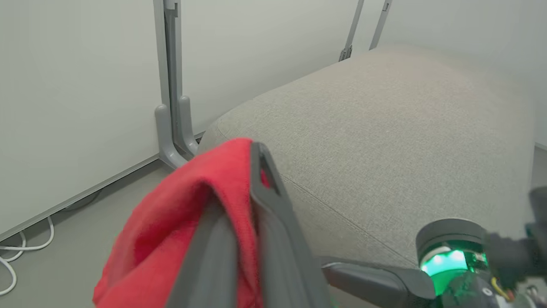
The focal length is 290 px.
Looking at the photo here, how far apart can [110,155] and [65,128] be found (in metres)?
0.147

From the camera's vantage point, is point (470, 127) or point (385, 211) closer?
point (385, 211)

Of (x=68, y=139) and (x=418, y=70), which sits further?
(x=418, y=70)

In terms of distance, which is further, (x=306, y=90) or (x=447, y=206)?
(x=306, y=90)

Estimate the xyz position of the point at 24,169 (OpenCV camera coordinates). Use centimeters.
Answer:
(-52.8, 3.6, 57.0)

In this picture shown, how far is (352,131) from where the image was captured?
0.553 m

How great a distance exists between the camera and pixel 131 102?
2.314 ft

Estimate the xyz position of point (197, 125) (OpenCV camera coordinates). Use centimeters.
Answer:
(-25.6, -9.6, 95.6)

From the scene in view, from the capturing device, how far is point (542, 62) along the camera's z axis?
1.112 m

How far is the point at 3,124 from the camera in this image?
1.639ft

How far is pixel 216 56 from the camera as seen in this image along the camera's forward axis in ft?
2.815

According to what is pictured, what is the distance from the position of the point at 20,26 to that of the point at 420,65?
1049mm

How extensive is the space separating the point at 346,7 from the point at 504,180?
1108mm

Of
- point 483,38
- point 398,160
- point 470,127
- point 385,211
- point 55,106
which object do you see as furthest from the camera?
point 483,38

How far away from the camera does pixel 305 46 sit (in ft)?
4.028

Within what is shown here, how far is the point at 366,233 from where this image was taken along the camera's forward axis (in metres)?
0.415

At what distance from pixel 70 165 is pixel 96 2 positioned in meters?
0.377

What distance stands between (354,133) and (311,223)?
19.6 centimetres

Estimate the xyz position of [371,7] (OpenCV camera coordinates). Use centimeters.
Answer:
(47.4, -70.8, 136.9)

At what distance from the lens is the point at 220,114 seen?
3.318 feet

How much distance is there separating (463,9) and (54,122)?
1.483m

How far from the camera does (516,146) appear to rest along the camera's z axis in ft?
2.004

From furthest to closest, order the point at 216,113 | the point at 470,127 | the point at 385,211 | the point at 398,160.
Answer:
the point at 216,113, the point at 470,127, the point at 398,160, the point at 385,211
